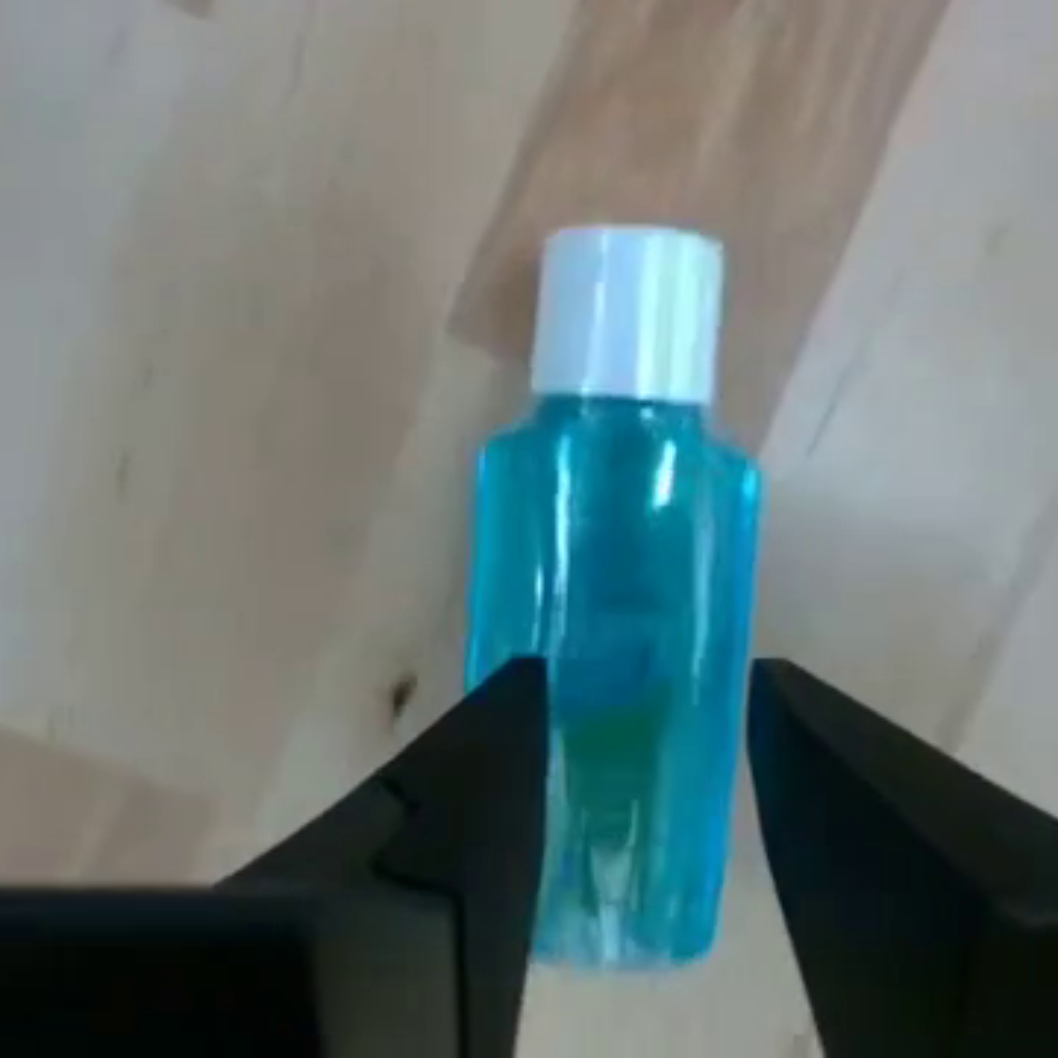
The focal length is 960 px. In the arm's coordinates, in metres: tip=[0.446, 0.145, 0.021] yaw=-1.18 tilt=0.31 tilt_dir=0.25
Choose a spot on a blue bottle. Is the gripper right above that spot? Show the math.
Blue bottle: pixel (618, 706)
Where the gripper would land: (648, 689)
Offset right in the image ≈ -0.004 m
Offset up in the image ≈ -0.002 m
Image right, in the arm's axes = (cos(yaw), sin(yaw)) = (cos(-1.18), sin(-1.18)) = (0.381, -0.925)
Image up, in the arm's axes = (-sin(yaw), cos(yaw)) = (0.925, 0.381)
Move = offset right × image right + offset up × image up = -0.004 × (0.381, -0.925) + (-0.002) × (0.925, 0.381) = (-0.003, 0.003) m
Goal = tip + move = (0.446, 0.145) + (-0.003, 0.003) = (0.443, 0.148) m
Length of the move = √((-0.003)² + 0.003²) = 0.004 m
Lined up (within 0.02 m)? 0.004 < 0.02, so yes
